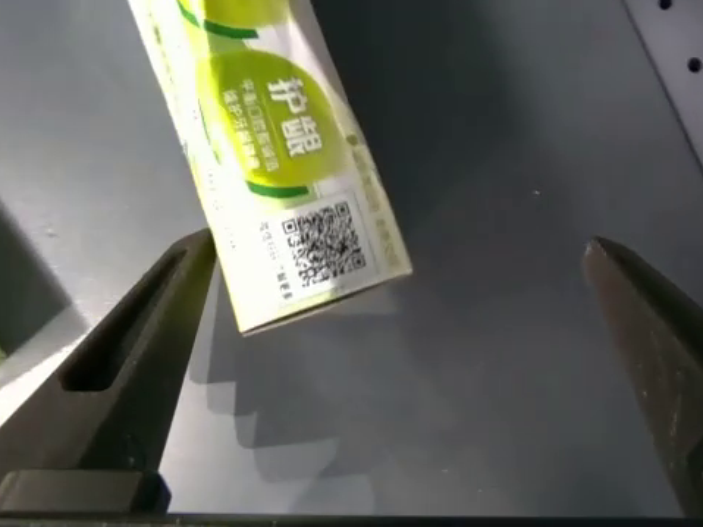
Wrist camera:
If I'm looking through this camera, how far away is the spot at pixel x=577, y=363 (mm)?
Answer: 175mm
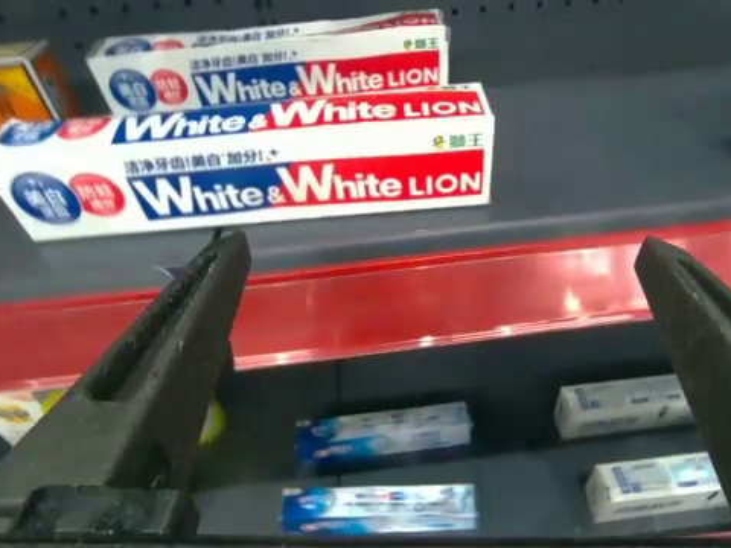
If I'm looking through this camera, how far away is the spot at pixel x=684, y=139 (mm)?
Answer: 253mm
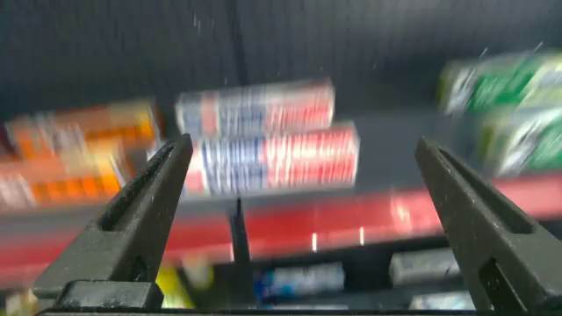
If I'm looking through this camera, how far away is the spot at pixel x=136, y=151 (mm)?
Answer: 381mm
